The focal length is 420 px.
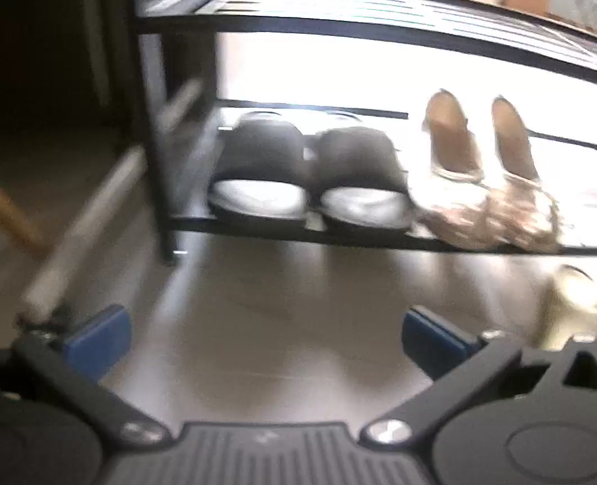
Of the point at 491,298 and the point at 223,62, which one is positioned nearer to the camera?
the point at 491,298

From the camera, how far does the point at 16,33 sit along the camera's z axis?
0.407 m

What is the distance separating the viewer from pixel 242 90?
0.810m

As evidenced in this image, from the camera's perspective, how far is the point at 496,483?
4.8 cm

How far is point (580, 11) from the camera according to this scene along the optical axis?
1.963 metres

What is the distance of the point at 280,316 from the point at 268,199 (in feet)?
0.377

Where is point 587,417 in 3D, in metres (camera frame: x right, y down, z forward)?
(0.053, 0.032, 0.058)

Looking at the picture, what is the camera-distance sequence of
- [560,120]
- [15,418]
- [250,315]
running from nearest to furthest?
[15,418], [250,315], [560,120]

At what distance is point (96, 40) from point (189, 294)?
1.074ft

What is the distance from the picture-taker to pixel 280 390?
1.138 ft

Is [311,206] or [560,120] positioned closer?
[311,206]

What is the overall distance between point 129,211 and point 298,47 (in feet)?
2.587

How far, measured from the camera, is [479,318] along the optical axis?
1.360ft

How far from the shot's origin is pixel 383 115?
25.40 inches

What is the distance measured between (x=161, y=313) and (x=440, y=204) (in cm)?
30.2

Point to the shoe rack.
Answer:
(374, 20)

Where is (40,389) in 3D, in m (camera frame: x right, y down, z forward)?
(-0.054, 0.033, 0.073)

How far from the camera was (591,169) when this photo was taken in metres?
0.681
